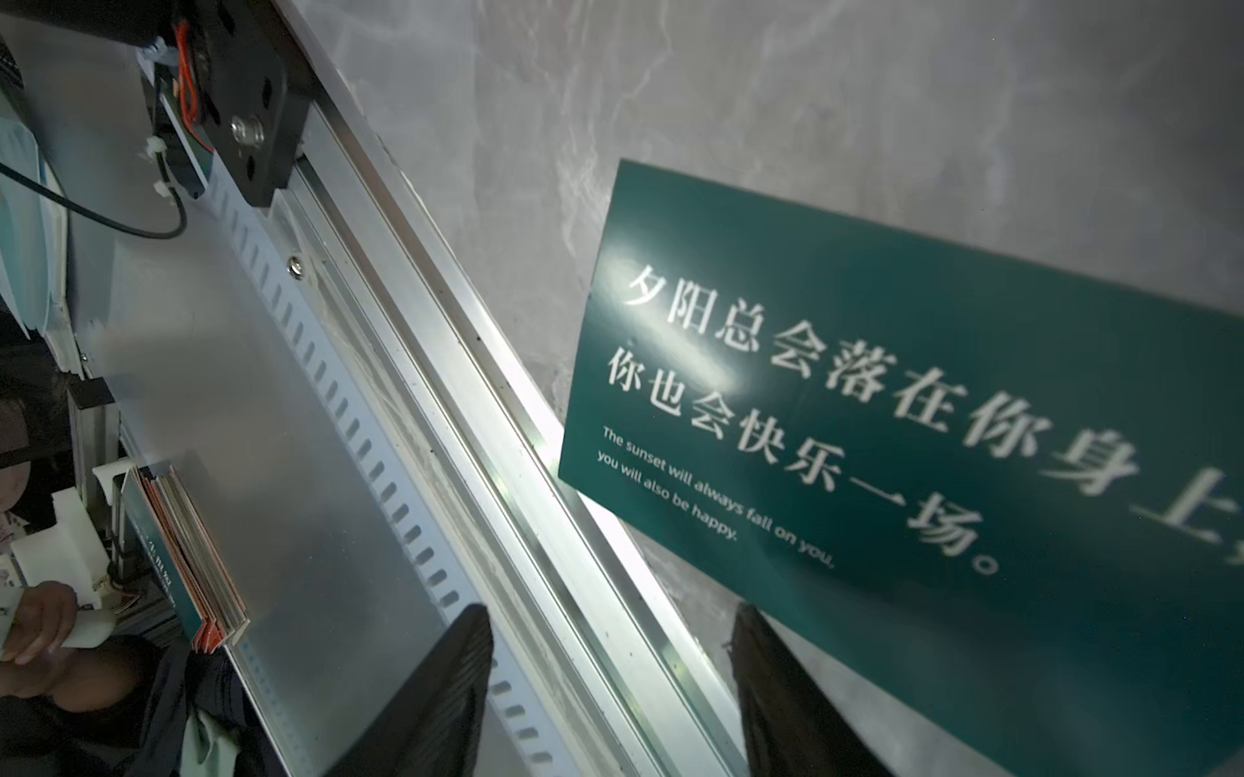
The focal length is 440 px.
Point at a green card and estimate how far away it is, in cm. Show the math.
Location: (926, 435)
Edges: (874, 681), (983, 252)
Size in pixels = √((983 − 874)² + (681 − 252)²) = 443 px
Actual size ≈ 9.4 cm
Distance from the camera = focal length × actual size / size in pixels = 440 × 9.4 / 443 = 9.3 cm
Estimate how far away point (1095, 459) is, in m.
0.08
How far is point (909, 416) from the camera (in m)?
0.09
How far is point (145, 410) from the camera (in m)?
0.40
